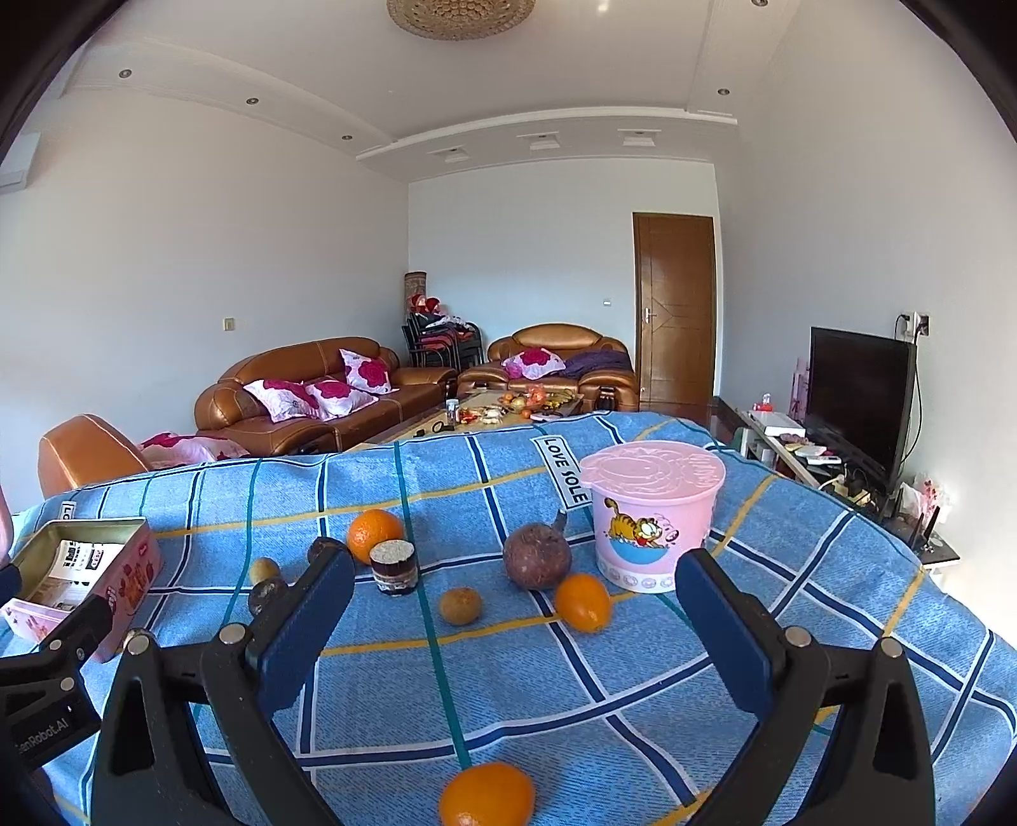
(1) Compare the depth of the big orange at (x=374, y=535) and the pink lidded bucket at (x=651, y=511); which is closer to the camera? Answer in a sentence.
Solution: In the comparison between the big orange at (x=374, y=535) and the pink lidded bucket at (x=651, y=511), the closer to the camera is the pink lidded bucket.
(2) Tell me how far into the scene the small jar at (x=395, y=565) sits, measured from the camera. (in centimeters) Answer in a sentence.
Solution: The small jar at (x=395, y=565) appears at a camera distance of 25.3 cm.
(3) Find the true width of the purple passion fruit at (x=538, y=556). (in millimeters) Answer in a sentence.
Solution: Measured across, the purple passion fruit at (x=538, y=556) comes to 46 mm.
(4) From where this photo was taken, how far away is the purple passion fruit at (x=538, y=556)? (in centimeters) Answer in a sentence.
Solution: The purple passion fruit at (x=538, y=556) is at a depth of 24.9 cm.
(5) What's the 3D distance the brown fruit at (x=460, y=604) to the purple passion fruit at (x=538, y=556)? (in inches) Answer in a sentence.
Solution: Going straight from the brown fruit at (x=460, y=604) to the purple passion fruit at (x=538, y=556) covers 2.3 in.
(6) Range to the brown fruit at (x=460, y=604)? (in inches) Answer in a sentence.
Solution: The brown fruit at (x=460, y=604) lies at roughly 9.0 in from the camera.
